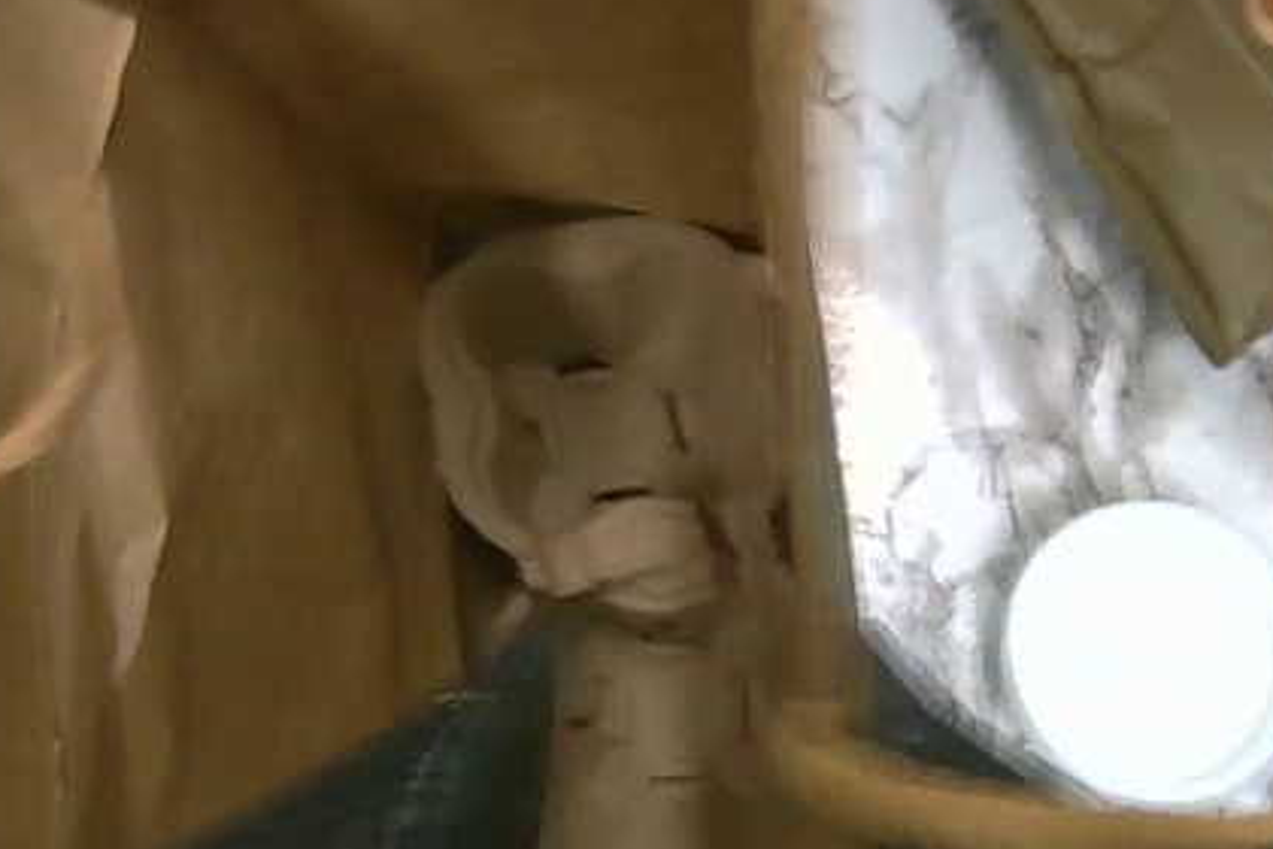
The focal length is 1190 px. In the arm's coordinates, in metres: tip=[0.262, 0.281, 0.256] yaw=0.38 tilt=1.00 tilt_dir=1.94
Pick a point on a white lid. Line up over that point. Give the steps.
White lid: pixel (1153, 635)
Spot straight below the gripper: (712, 651)
Offset right in the picture ≈ 0.136 m
Offset up in the picture ≈ 0.003 m
Picture right, in the arm's axes = (cos(yaw), sin(yaw)) = (cos(0.38), sin(0.38)) = (0.929, 0.371)
Picture up, in the arm's axes = (-sin(yaw), cos(yaw)) = (-0.371, 0.929)
Move = offset right * picture right + offset up * picture up = 0.136 * (0.929, 0.371) + 0.003 * (-0.371, 0.929) = (0.125, 0.053) m
Goal = tip + move = (0.262, 0.281) + (0.125, 0.053) = (0.387, 0.334) m
Length of the move = sqrt(0.125^2 + 0.053^2) = 0.136 m
Lined up to begin with (within 0.02 m)? 0.136 >= 0.02, so no
